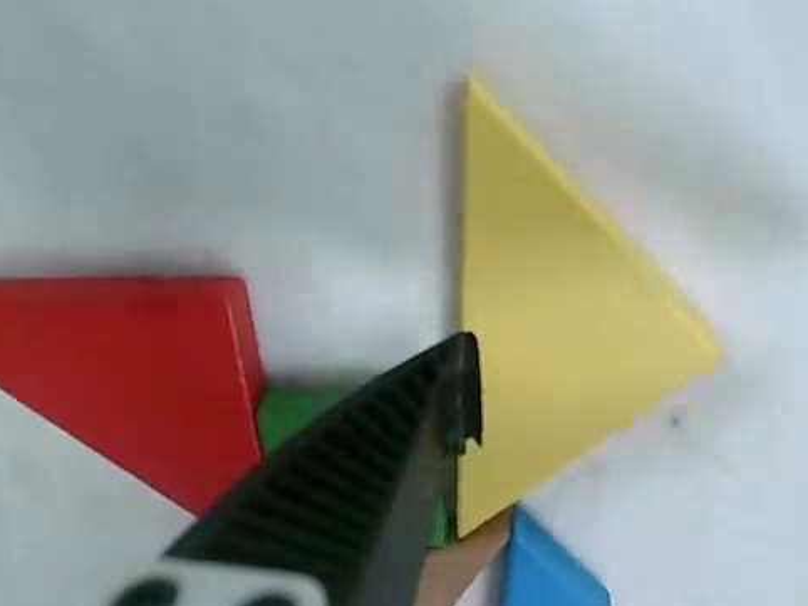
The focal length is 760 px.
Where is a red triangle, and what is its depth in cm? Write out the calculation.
Location: (123, 360)
Opposite edges: (10, 395), (258, 395)
Apparent size = 258 - 10 = 248 px
Real size ~ 5.1 cm
Distance from the camera = focal length * real size / apparent size = 760 * 5.1 / 248 = 15.6 cm
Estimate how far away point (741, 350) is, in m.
0.156
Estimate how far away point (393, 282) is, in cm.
15.3
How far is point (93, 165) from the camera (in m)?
0.144
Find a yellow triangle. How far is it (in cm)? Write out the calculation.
Location: (559, 292)
Opposite edges: (456, 306), (695, 309)
Apparent size = sqrt((695 - 456)**2 + (309 - 306)**2) = 239 px
Real size ~ 4.8 cm
Distance from the camera = focal length * real size / apparent size = 760 * 4.8 / 239 = 15.3 cm
